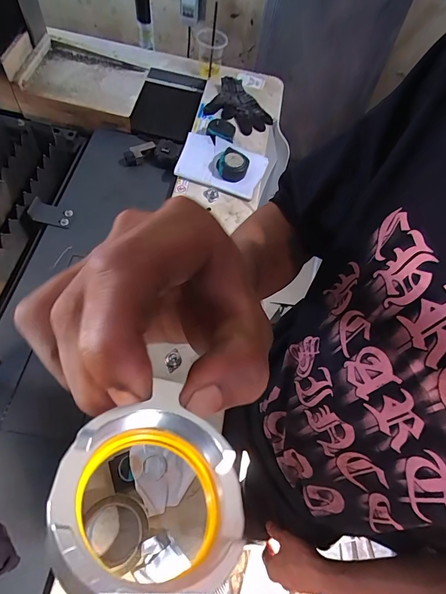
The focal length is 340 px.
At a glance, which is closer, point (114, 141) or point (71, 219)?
point (71, 219)

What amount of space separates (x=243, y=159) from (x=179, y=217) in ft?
2.658

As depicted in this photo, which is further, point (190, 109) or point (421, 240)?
point (190, 109)

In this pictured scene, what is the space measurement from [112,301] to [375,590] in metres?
0.483

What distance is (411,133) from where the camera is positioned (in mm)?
264

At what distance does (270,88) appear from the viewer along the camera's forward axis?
3.876ft

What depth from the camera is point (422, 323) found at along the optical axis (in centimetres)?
24.9

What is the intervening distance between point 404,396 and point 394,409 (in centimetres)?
1.7

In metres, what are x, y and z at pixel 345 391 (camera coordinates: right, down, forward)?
(0.115, 0.089, 0.323)

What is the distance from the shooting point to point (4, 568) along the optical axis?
19.93 inches

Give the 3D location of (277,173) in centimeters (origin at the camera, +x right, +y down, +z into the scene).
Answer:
(16.6, -37.4, 104.2)

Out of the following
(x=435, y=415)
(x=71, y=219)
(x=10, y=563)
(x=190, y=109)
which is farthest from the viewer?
(x=190, y=109)

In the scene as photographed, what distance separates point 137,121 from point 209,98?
23.4 centimetres

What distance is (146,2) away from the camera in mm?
1435

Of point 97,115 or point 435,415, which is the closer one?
point 435,415

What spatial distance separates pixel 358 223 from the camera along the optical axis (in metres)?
0.324

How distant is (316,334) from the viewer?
39.5 centimetres

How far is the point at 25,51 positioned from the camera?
0.919 meters

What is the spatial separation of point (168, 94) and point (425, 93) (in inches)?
37.48

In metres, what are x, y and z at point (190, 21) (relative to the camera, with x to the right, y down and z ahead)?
(-0.172, -1.433, 1.789)

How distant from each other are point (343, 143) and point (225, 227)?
52.6 cm

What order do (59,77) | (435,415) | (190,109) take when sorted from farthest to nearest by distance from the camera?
(190,109), (59,77), (435,415)

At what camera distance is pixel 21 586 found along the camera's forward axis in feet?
1.680
